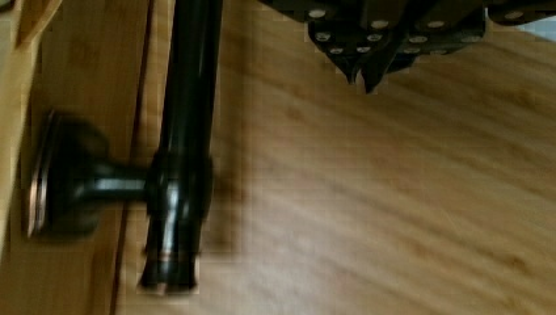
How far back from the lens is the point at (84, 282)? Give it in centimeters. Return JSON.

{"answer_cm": 20.2}

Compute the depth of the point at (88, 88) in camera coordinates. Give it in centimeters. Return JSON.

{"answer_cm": 19.7}

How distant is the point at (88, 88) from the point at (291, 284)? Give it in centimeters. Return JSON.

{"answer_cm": 15.1}

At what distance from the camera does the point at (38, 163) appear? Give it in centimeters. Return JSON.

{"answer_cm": 15.8}

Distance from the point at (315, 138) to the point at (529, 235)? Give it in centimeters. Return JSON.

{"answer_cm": 13.3}

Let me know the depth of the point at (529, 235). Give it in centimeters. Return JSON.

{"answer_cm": 23.0}

